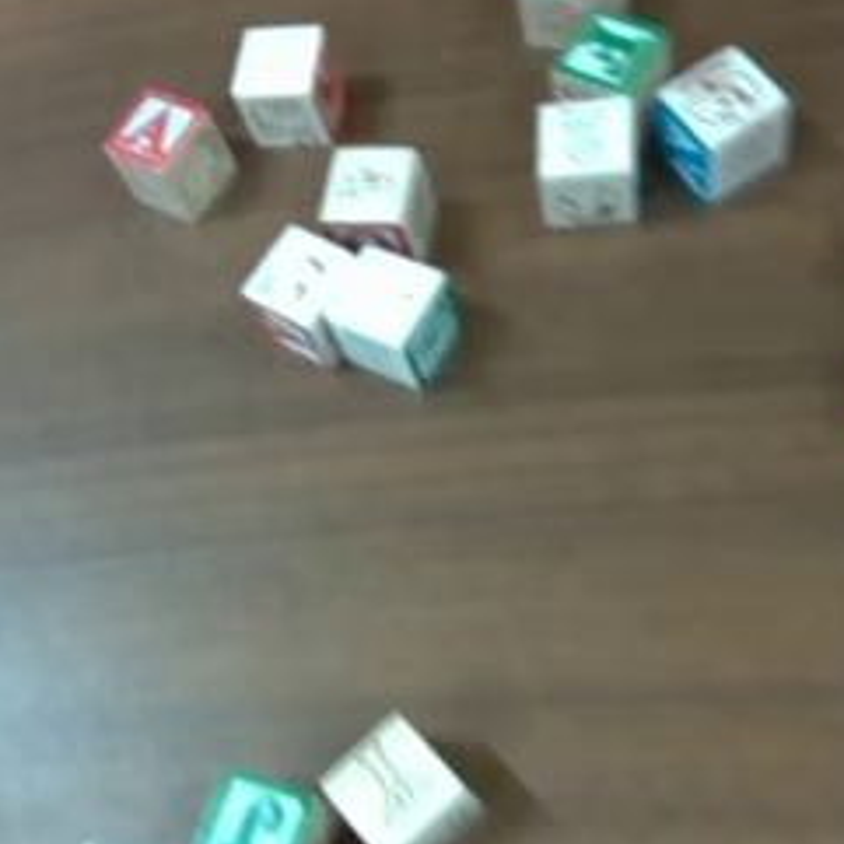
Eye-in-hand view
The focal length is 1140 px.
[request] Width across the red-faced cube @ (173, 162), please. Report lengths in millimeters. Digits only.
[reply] 44
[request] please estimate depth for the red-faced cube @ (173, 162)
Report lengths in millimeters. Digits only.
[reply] 407
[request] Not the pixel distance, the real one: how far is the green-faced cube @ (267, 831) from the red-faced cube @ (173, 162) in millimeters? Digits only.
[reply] 244
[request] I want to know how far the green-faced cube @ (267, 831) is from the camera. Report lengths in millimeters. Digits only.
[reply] 314
